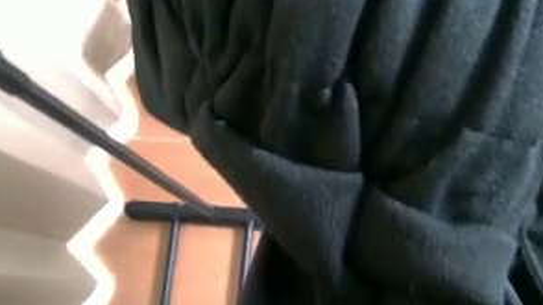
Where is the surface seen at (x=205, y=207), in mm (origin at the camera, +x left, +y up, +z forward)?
(133, -115, 1260)

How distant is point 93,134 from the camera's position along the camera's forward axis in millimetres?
742

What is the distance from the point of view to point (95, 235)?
4.403 feet

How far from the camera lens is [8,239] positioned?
1.06 metres

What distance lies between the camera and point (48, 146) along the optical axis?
1.18m

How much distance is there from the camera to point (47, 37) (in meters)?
1.16

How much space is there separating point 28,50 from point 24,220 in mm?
304

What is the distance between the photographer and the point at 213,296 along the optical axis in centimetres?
126.0

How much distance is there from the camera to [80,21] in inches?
50.59

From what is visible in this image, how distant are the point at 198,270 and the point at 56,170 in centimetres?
35.6

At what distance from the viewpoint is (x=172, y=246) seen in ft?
4.28

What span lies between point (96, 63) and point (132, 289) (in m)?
0.50

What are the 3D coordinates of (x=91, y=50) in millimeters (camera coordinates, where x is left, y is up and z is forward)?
(384, 218, 1336)

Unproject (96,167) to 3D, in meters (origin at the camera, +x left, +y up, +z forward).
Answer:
(0.387, -0.033, 1.380)

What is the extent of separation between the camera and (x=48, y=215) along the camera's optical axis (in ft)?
3.85
